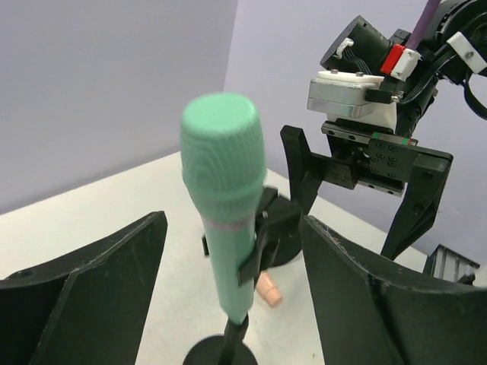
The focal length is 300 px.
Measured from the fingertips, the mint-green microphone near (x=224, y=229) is 2 cm away.
